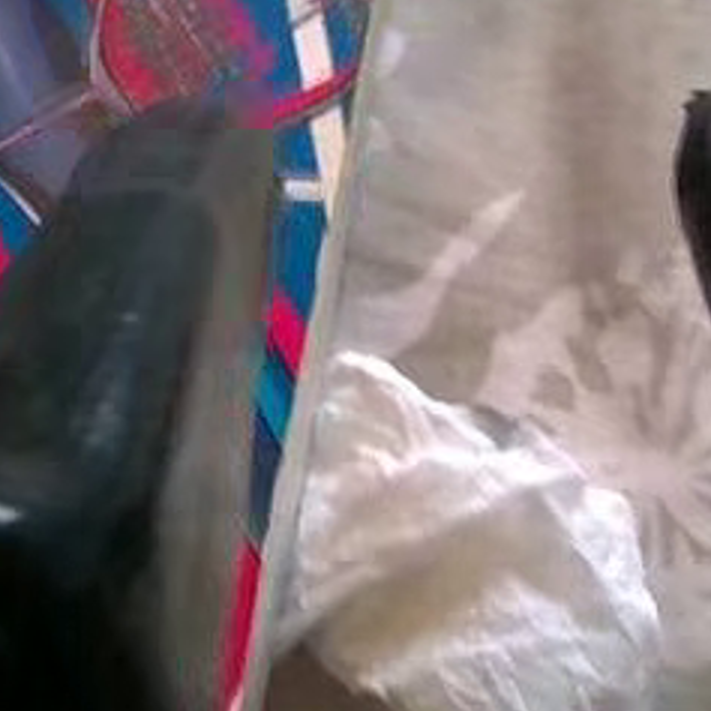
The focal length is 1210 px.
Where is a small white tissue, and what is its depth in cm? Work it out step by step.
Location: (469, 583)
Edge pixels: (297, 531), (651, 597)
Span in the image = sqrt((651 - 297)**2 + (597 - 531)**2) = 360 px
True span ~ 4.5 cm
Depth = focal length * true span / span in the image = 1210 * 4.5 / 360 = 15.1 cm
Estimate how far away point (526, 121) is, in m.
0.182
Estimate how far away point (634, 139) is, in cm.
18.0
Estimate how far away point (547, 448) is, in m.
0.163
